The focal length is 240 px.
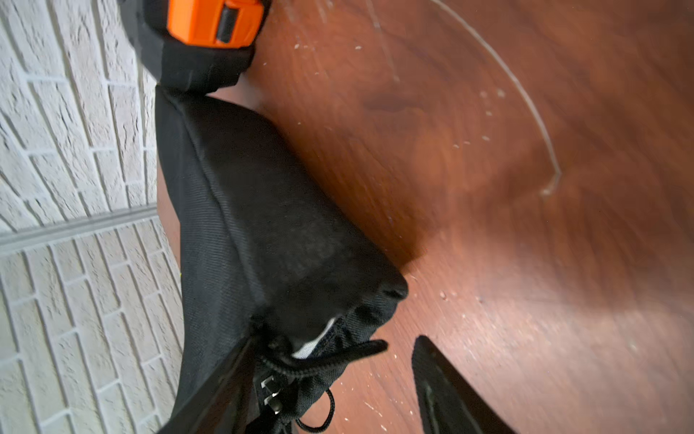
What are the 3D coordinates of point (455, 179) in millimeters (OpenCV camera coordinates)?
(57, -15, 115)

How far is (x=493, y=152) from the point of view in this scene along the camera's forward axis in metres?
0.102

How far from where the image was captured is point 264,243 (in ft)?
0.409

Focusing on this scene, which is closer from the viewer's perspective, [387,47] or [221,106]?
[387,47]

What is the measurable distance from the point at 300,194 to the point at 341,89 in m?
0.064

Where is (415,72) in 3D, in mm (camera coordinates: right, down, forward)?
(38, -62, 116)

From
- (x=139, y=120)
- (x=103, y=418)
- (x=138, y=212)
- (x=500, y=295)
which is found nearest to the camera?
(x=500, y=295)

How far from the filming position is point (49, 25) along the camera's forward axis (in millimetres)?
328

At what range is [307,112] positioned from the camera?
173mm

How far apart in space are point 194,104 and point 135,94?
0.424 metres

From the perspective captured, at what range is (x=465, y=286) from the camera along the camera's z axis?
125 millimetres

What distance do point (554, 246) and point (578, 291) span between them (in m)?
0.018

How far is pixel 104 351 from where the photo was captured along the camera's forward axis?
0.634 metres

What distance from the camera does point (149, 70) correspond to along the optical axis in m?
0.173

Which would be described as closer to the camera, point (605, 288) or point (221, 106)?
point (605, 288)

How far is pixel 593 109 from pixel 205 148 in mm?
185

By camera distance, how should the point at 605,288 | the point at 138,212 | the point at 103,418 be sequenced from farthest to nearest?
1. the point at 138,212
2. the point at 103,418
3. the point at 605,288

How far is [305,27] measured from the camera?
0.155 meters

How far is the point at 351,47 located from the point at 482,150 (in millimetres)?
87

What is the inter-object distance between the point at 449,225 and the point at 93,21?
0.530m

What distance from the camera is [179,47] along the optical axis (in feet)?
0.519

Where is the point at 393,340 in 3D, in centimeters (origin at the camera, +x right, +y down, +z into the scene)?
(4.1, 8.4, 17.2)

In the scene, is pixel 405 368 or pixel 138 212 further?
pixel 138 212
